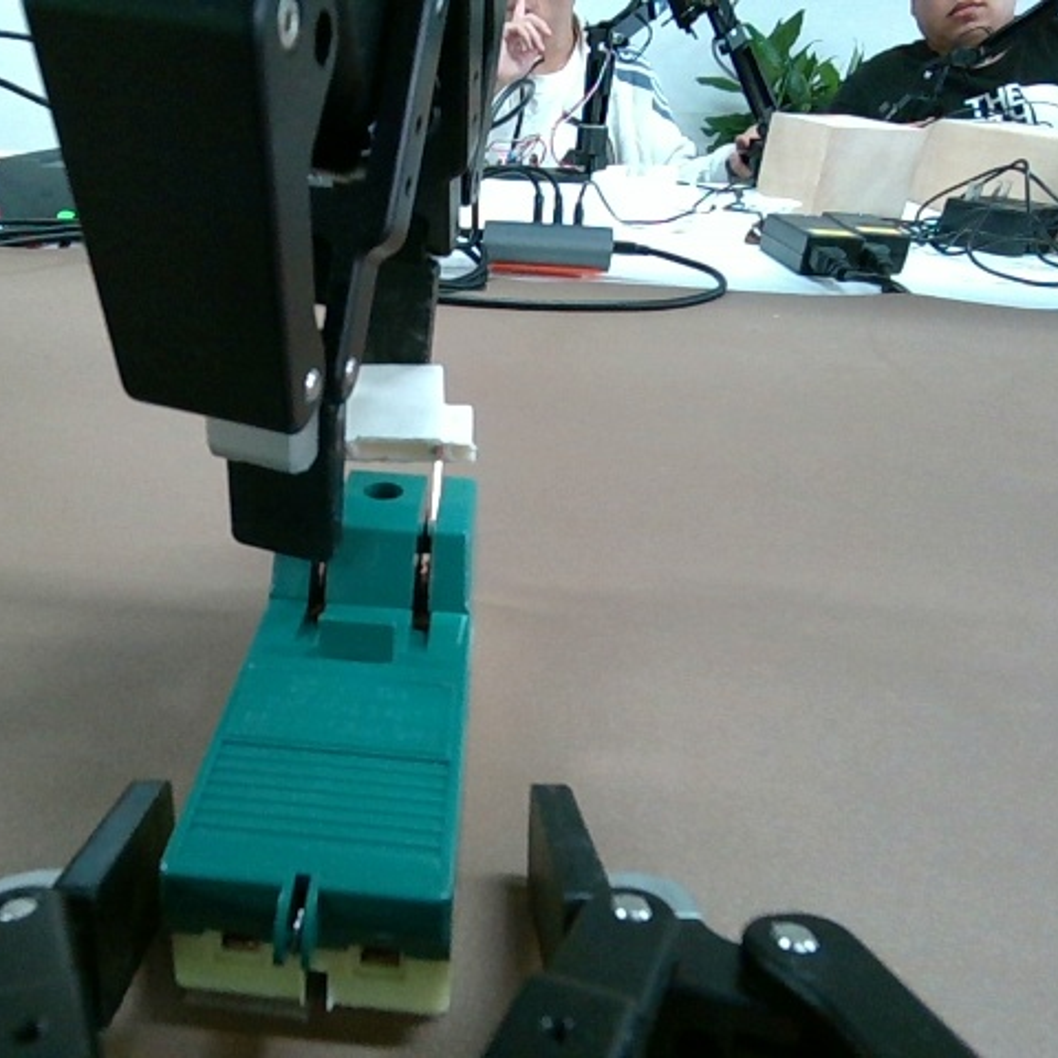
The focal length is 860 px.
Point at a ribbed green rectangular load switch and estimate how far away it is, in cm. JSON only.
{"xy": [309, 865], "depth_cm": 12.5}
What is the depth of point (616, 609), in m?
0.24
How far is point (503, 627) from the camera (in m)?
0.23
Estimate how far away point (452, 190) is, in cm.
18.2
